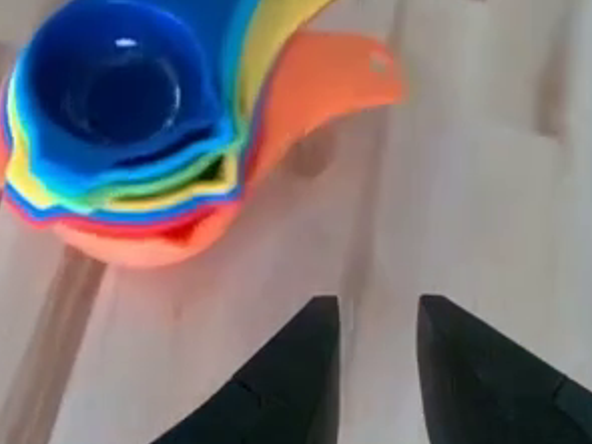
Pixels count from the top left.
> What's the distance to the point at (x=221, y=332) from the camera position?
Approx. 24.7cm.
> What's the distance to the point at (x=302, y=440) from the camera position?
Approx. 6.1cm.
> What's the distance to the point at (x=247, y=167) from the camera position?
Approx. 20.5cm.
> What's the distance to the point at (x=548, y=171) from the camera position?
Approx. 29.0cm.
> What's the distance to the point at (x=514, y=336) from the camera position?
Approx. 26.4cm.
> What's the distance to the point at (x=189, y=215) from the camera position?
Approx. 19.9cm.
